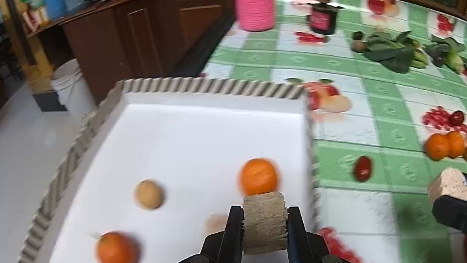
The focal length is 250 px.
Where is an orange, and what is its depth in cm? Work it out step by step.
Location: (259, 175)
Edge pixels: (238, 179), (278, 172)
Size in the image = √((278 - 238)² + (179 - 172)²) = 41 px
True size ≈ 3.2 cm
Depth = focal length · true size / size in the image = 250 · 3.2 / 41 = 19.5 cm
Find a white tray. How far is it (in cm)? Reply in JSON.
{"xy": [201, 102], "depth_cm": 27.3}
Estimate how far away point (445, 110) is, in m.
0.302
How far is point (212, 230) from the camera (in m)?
0.168
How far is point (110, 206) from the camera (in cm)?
19.1
